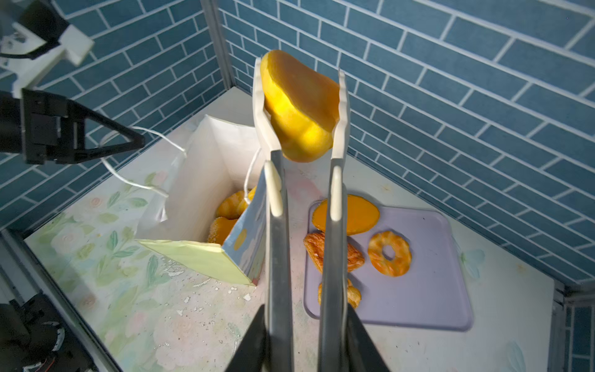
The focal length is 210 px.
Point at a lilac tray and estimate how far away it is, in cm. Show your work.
Position in the image: (422, 298)
Opposite edges: (406, 326), (416, 209)
Size in the image = √((416 − 406)² + (326 − 209)²) = 117 px
Physical size ≈ 27.9 cm
Distance = focal length × physical size ÷ size in the image = 210 × 27.9 ÷ 117 = 50.1 cm
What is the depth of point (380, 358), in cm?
6.4
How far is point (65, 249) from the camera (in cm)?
50.4
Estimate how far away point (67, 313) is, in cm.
44.2
